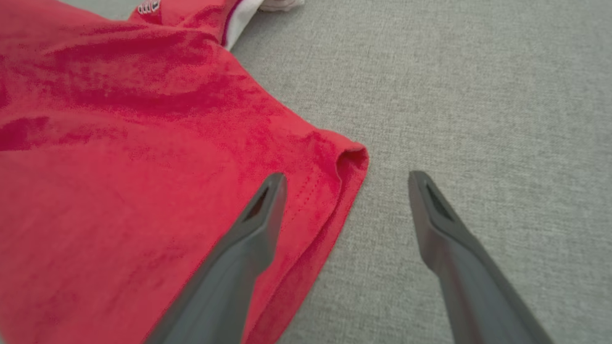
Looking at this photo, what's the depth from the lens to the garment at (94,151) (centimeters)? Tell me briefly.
Close to 15.6 centimeters.
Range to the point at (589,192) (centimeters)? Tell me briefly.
Depth: 11.4 centimeters.
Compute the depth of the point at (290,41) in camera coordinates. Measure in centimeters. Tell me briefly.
Around 19.2 centimeters.
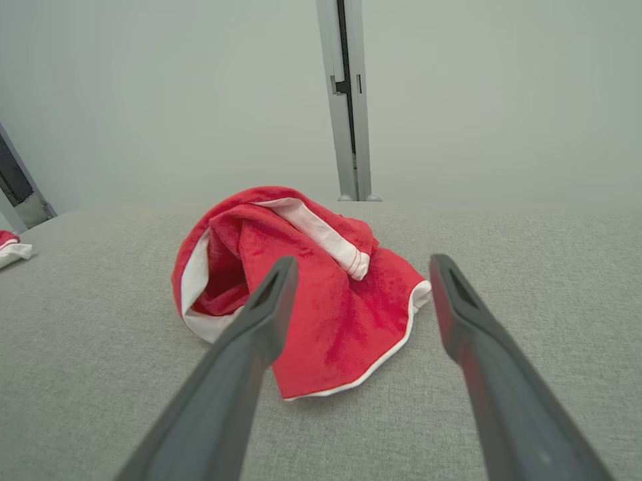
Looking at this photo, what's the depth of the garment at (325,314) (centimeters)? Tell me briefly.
Close to 22.0 centimeters.
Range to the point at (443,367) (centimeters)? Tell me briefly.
Depth: 21.9 centimeters.
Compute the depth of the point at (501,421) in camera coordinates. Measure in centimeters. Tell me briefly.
Around 5.8 centimeters.
